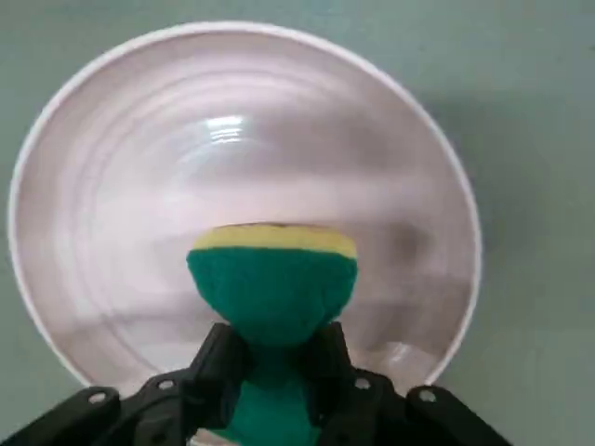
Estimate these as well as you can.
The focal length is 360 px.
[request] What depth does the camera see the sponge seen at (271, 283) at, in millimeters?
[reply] ~131 millimeters
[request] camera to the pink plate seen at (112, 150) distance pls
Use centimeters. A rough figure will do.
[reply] ~15 centimeters
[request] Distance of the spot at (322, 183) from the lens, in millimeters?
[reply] ~156 millimeters
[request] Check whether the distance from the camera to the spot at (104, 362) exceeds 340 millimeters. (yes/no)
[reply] No
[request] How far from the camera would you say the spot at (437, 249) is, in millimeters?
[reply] ~152 millimeters
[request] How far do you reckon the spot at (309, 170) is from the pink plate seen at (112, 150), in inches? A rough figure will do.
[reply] ~3 inches
